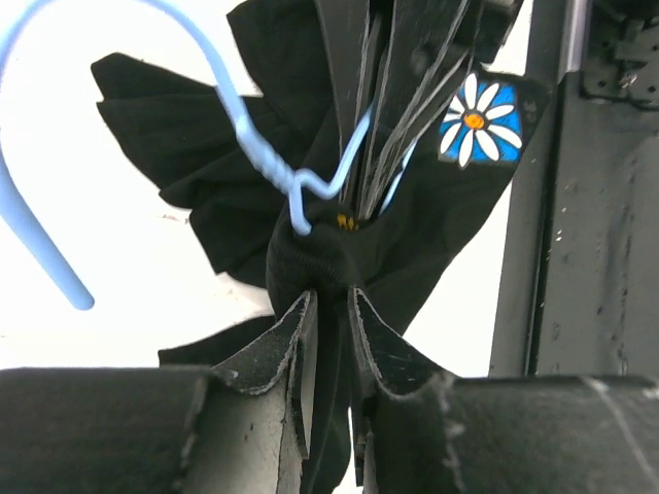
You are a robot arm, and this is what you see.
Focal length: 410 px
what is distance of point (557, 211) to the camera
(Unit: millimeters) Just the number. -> 343
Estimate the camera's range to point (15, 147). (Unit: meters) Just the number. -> 0.420
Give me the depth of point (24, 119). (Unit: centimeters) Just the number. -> 42.6
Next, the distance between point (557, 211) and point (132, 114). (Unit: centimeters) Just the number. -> 38.8
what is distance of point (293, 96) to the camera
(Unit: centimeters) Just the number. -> 37.7
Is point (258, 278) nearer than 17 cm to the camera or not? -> no
